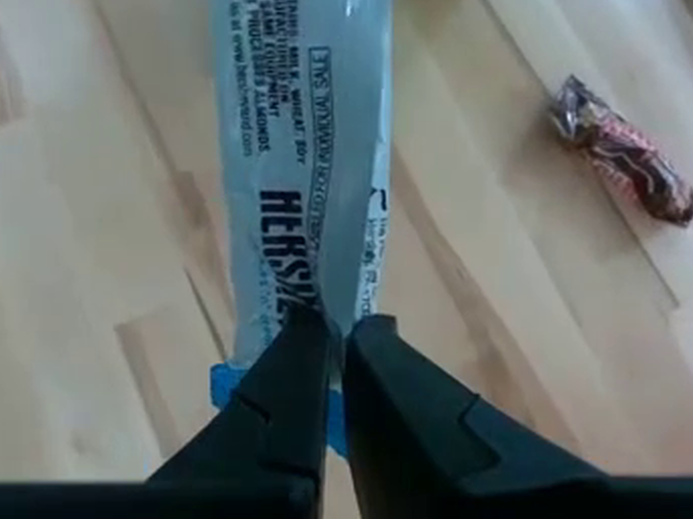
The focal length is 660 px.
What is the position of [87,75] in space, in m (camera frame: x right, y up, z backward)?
(-0.144, 0.102, -0.352)

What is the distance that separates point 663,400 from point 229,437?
0.337m

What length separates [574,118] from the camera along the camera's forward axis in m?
0.362

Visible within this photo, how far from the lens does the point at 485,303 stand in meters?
0.351

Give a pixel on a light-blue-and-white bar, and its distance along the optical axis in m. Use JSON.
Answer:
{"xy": [304, 142], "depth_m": 0.100}

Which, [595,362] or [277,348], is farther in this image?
[595,362]

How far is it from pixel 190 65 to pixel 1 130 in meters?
0.109

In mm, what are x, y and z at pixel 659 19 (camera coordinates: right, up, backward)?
(187, 145, -407)

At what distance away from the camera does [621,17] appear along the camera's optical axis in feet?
1.326

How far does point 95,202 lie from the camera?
0.336 metres

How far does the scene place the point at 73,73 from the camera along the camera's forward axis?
35.1 centimetres

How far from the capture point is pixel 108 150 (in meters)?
0.344

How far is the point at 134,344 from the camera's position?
32.2 cm

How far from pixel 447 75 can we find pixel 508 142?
0.051 metres

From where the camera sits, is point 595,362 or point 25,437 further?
point 595,362

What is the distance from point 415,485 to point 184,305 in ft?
0.897

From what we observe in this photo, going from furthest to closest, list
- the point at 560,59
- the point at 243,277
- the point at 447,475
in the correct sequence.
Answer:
the point at 560,59 > the point at 243,277 > the point at 447,475

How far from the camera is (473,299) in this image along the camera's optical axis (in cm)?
35.1
